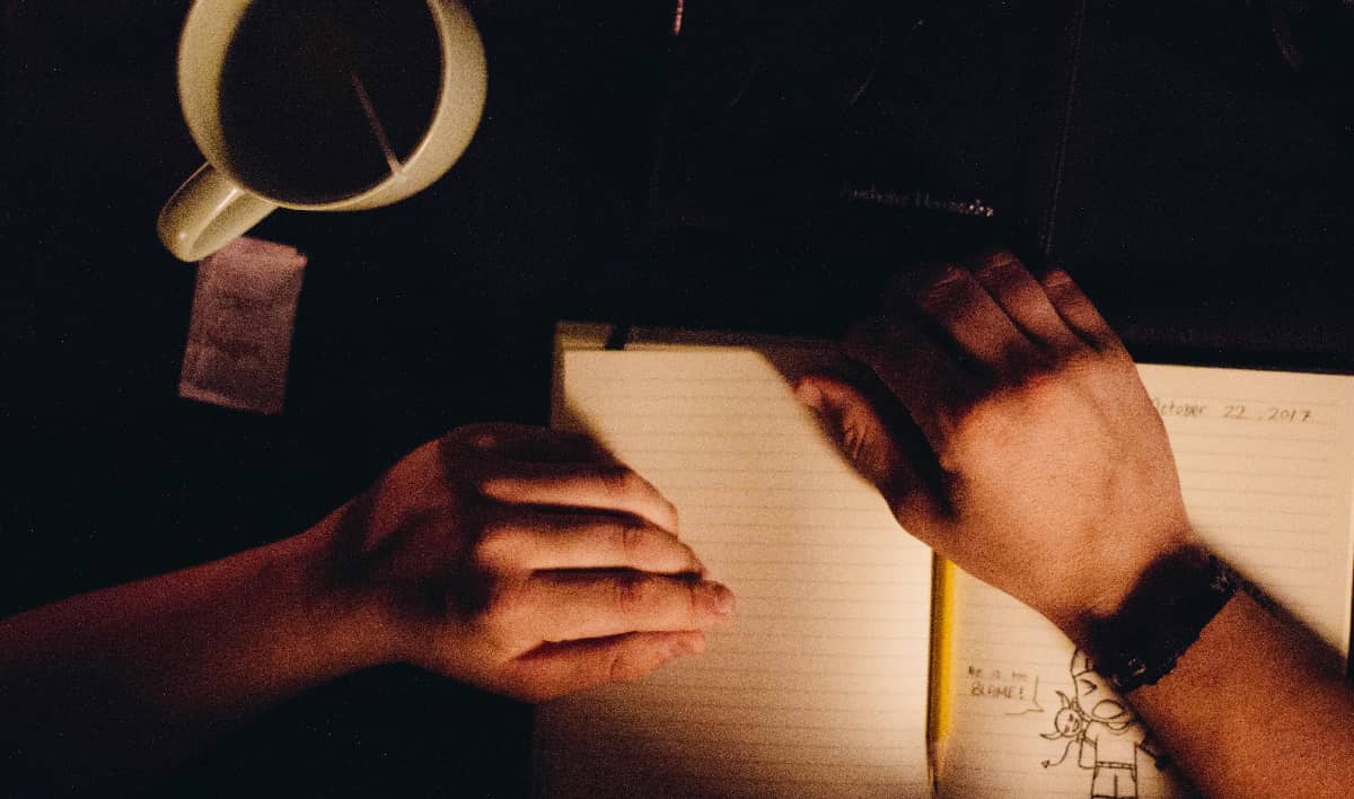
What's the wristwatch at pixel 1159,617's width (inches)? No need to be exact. Roughly 1 in
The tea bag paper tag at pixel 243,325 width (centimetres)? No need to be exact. Roughly 4 cm
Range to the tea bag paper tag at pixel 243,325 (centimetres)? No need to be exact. Roughly 37 cm
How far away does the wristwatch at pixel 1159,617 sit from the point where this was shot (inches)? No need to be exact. Roughly 13 in
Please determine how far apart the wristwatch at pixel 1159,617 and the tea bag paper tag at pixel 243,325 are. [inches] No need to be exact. Roughly 13 in
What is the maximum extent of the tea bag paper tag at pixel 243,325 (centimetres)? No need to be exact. Roughly 6 cm
